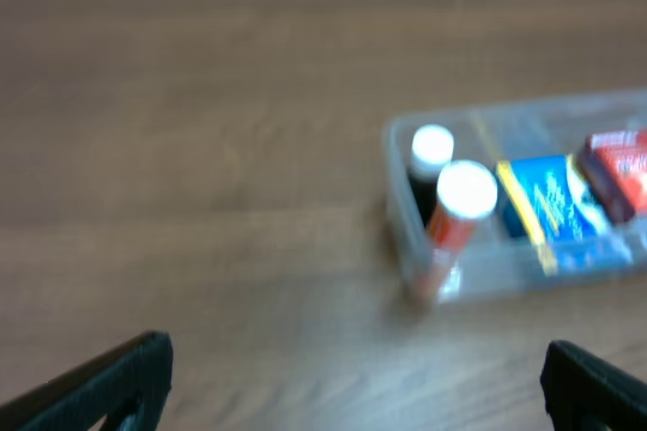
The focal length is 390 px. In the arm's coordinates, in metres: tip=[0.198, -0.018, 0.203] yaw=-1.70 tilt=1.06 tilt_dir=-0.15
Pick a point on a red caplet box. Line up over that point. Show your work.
Red caplet box: at (646, 180)
Where the gripper would land: below the image
Error right in the image ≈ 0.242 m
Error up in the image ≈ 0.178 m
Image right, in the arm's axes = (cos(yaw), sin(yaw)) = (cos(-1.70), sin(-1.70)) = (-0.129, -0.992)
Image up, in the arm's axes = (-sin(yaw), cos(yaw)) = (0.992, -0.129)
Move = error right × image right + error up × image up = 0.242 × (-0.129, -0.992) + 0.178 × (0.992, -0.129) = (0.145, -0.263) m
New position = tip + move = (0.198, -0.018) + (0.145, -0.263) = (0.343, -0.281) m
Length of the move = √(0.145² + (-0.263)²) = 0.300 m
Lined up to begin with (within 0.02 m)? 0.300 ≥ 0.02, so no
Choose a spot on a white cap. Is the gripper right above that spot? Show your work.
White cap: at (433, 138)
Where the gripper would land: below the image
Error right in the image ≈ 0.057 m
Error up in the image ≈ 0.173 m
Image right, in the arm's axes = (cos(yaw), sin(yaw)) = (cos(-1.70), sin(-1.70)) = (-0.129, -0.992)
Image up, in the arm's axes = (-sin(yaw), cos(yaw)) = (0.992, -0.129)
Move = error right × image right + error up × image up = 0.057 × (-0.129, -0.992) + 0.173 × (0.992, -0.129) = (0.164, -0.079) m
New position = tip + move = (0.198, -0.018) + (0.164, -0.079) = (0.362, -0.097) m
Length of the move = √(0.164² + (-0.079)²) = 0.182 m
Lined up (within 0.02 m)? 0.182 ≥ 0.02, so no
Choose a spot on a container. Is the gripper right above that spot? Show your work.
Container: at (534, 127)
Where the gripper would land: below the image
Error right in the image ≈ 0.165 m
Error up in the image ≈ 0.236 m
Image right, in the arm's axes = (cos(yaw), sin(yaw)) = (cos(-1.70), sin(-1.70)) = (-0.129, -0.992)
Image up, in the arm's axes = (-sin(yaw), cos(yaw)) = (0.992, -0.129)
Move = error right × image right + error up × image up = 0.165 × (-0.129, -0.992) + 0.236 × (0.992, -0.129) = (0.213, -0.194) m
New position = tip + move = (0.198, -0.018) + (0.213, -0.194) = (0.411, -0.212) m
Length of the move = √(0.213² + (-0.194)²) = 0.288 m
Lined up (within 0.02 m)? 0.288 ≥ 0.02, so no
